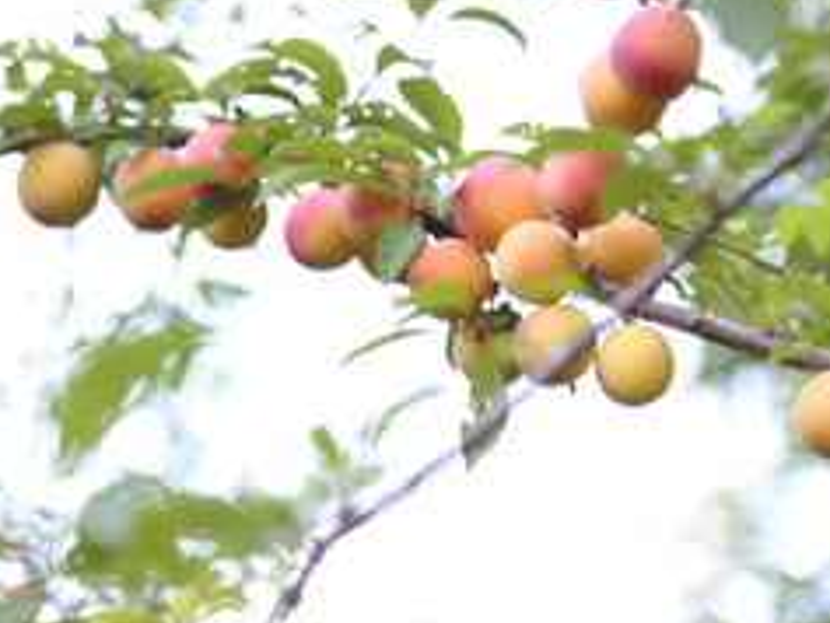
So how far away from us is the cluster of plums located at column 474, row 243 in this picture?
Roughly 25.5 inches
Please tell me whether the surface at column 583, row 246 or the surface at column 120, row 99 is farther from the camera.
The surface at column 120, row 99
the depth at the surface at column 828, row 337?
Roughly 25.7 inches
How far from the camera would you say the surface at column 520, row 197 is?
Roughly 24.9 inches
